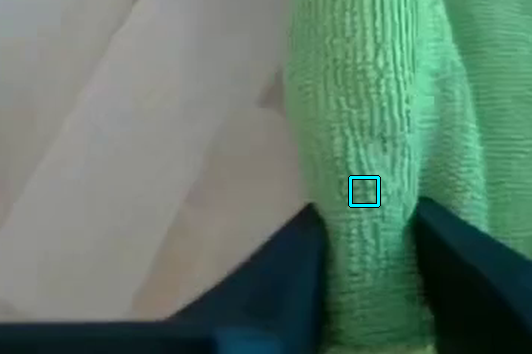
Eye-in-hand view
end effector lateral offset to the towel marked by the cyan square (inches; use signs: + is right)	-0.1
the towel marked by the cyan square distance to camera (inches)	3.8
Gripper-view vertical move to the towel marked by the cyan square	up
